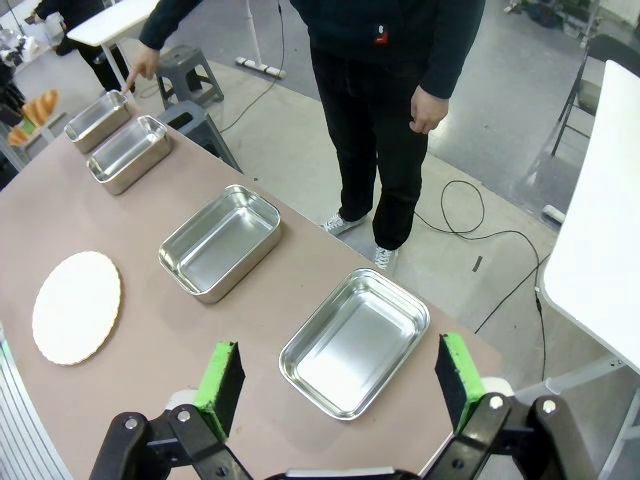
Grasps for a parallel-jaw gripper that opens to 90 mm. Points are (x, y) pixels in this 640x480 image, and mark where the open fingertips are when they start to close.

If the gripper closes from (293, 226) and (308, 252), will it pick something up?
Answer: No

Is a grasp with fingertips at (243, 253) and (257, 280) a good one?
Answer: Yes

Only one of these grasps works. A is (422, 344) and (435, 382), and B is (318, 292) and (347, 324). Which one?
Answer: B

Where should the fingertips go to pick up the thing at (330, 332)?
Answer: [[381, 359], [393, 397]]

